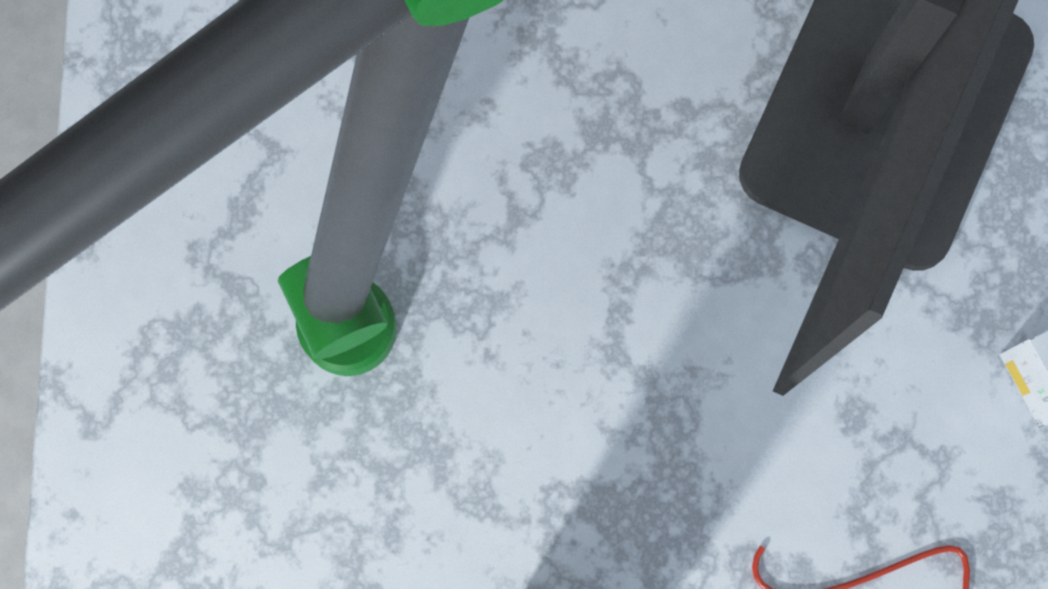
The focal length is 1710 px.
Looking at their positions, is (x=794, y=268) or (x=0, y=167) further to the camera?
(x=0, y=167)

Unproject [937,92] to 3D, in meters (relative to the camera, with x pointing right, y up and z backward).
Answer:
(0.233, 0.114, -0.960)

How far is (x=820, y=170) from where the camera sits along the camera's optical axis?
1294mm

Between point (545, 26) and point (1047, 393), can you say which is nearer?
point (1047, 393)

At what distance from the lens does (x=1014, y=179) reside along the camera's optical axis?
1303 mm

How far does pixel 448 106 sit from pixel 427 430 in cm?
25.0

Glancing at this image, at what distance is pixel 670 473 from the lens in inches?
49.72

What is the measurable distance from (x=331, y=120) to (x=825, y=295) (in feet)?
1.424

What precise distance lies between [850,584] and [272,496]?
0.429 metres

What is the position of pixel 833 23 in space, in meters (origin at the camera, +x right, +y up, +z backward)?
(0.238, 0.209, -1.315)

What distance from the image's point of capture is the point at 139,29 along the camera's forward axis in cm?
132.3

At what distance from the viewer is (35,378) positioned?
214.6 cm

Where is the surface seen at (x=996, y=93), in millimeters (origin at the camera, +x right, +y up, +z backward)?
(362, 154, -1305)

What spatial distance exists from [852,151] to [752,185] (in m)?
0.081

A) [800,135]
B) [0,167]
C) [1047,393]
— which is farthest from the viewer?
[0,167]

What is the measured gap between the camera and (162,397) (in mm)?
1272

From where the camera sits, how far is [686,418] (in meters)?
1.270

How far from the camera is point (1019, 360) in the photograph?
4.074ft

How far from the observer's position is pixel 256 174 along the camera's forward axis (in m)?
1.303

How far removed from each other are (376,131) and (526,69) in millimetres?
535

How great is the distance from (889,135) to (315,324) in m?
0.403

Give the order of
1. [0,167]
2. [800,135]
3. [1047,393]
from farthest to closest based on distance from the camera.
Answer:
[0,167] → [800,135] → [1047,393]

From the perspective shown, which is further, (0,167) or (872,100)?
(0,167)
